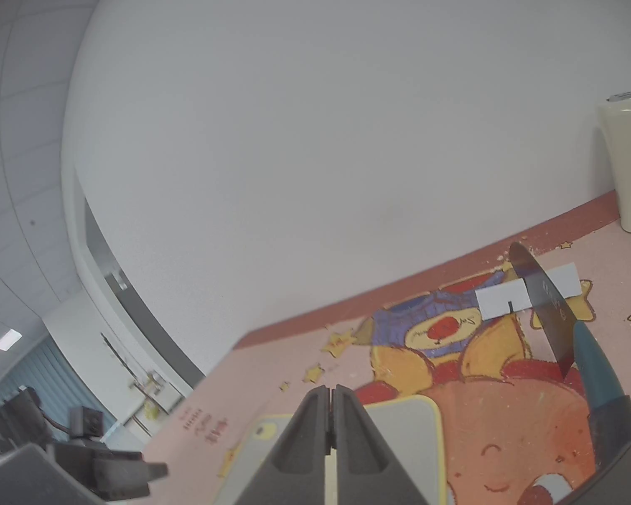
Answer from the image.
Q: Which of these two is further from the camera: the spot at pixel <507, 378>, the spot at pixel <449, 272>?
A: the spot at pixel <449, 272>
B: the spot at pixel <507, 378>
A: A
Q: camera to the spot at pixel <428, 195> distance pls
A: 0.201 m
B: 0.525 m
C: 0.324 m
D: 0.848 m
A: C
Q: Estimate the camera's range to the spot at pixel <220, 101>.
A: 0.381 m
B: 0.804 m
A: A
Q: The spot at pixel <456, 151> closer than 0.15 m to the lens?
A: No
B: Yes
A: A
